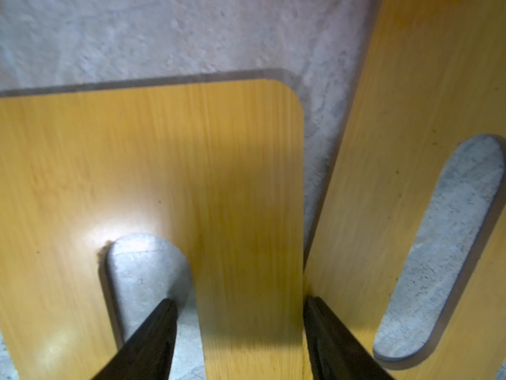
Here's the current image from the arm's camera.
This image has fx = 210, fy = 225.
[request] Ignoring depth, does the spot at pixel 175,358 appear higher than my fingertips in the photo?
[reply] no
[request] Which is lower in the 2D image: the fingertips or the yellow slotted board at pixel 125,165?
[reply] the fingertips
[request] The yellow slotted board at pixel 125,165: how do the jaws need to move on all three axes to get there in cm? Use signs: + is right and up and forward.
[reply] [-4.1, 6.0, 1.0]
